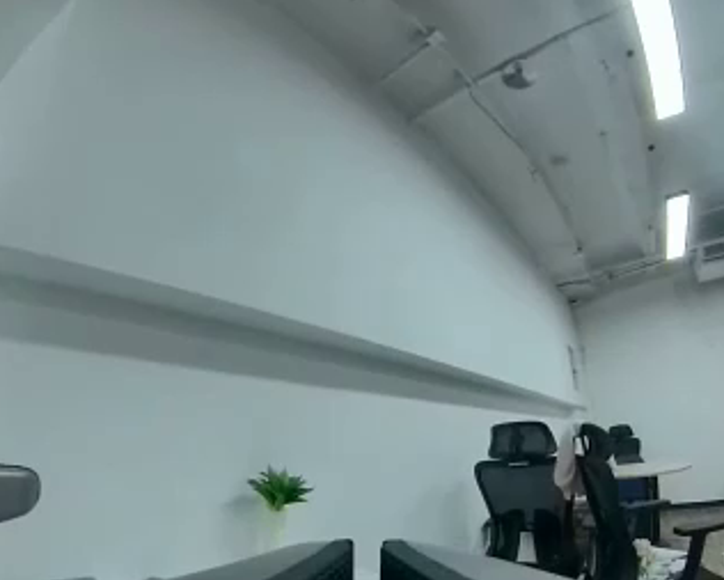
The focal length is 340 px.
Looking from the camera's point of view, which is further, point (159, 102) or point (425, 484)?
point (425, 484)

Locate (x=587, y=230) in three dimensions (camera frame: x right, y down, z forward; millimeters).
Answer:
(2357, -717, 3341)

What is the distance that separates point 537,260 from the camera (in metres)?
3.56

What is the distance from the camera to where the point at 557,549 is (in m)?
1.19

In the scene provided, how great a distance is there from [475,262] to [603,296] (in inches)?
135.04

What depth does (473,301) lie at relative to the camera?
1940 millimetres

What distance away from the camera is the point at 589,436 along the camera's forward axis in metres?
1.12

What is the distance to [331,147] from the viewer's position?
140.9 centimetres

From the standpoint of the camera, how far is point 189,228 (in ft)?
2.79

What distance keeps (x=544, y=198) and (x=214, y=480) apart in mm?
3096

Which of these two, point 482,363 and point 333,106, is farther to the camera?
point 482,363

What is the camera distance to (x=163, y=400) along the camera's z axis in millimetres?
781

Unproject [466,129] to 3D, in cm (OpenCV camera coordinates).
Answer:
(68.0, -109.5, 226.5)

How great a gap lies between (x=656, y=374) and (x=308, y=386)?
15.123ft

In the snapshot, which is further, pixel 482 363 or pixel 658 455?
pixel 658 455

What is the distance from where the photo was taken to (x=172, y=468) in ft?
2.39

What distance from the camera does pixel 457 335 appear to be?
5.475ft

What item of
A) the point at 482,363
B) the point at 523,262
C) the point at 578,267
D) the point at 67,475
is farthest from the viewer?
the point at 578,267

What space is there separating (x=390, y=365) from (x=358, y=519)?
0.64 m

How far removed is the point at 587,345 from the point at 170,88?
5.08 m

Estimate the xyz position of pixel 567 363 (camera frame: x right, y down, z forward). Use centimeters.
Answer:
(225.5, 73.1, 340.4)

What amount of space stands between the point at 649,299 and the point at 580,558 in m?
4.09

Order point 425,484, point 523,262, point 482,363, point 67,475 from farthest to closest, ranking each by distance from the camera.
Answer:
point 523,262, point 482,363, point 425,484, point 67,475
